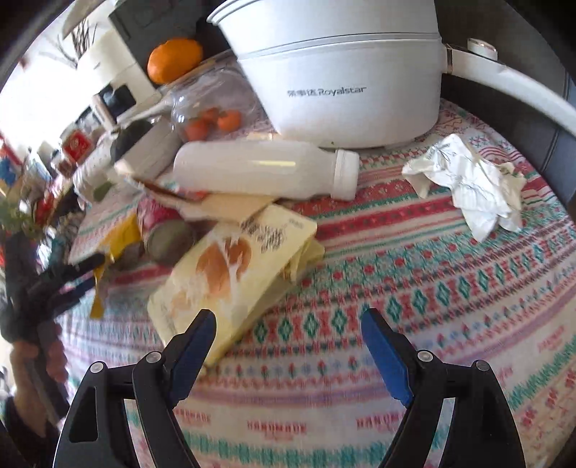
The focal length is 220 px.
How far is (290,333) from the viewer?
0.451 ft

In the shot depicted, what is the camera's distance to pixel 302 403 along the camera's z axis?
11.3cm

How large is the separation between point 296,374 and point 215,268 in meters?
0.095

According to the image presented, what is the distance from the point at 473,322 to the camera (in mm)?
100

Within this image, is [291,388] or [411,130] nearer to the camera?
[291,388]

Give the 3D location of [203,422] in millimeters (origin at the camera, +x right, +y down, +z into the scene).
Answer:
(-65, 128, 120)

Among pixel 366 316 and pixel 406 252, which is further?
pixel 406 252

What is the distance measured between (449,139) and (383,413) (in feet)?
0.567

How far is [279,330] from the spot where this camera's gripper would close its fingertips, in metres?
0.021

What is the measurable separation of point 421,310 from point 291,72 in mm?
192

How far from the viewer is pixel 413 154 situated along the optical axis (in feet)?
0.568

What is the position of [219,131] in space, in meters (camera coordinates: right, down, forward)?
(-0.109, -0.184, 0.294)

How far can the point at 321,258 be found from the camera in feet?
0.510

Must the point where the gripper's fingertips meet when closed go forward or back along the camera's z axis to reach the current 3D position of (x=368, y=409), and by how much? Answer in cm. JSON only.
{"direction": "back", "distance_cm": 2.9}

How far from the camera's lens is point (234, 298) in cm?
14.1

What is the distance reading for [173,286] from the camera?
172 mm

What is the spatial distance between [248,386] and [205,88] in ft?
1.121

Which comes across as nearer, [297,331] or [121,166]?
[297,331]

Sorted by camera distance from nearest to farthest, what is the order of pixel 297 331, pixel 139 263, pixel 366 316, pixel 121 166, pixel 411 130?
pixel 366 316 < pixel 297 331 < pixel 411 130 < pixel 139 263 < pixel 121 166

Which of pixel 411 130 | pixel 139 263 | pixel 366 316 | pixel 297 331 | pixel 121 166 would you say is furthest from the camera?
pixel 121 166

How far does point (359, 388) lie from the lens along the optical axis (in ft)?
0.354

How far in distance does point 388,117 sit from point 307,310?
165 millimetres

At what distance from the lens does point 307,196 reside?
16.5cm

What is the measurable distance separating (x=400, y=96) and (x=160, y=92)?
44.6 cm

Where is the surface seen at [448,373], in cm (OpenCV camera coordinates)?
(6.0, 4.6, 5.8)

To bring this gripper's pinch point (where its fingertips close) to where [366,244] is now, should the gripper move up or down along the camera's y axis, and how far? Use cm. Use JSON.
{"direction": "up", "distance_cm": 4.1}

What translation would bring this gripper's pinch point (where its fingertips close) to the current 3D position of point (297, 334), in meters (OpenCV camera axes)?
(0.004, 0.017, 0.006)
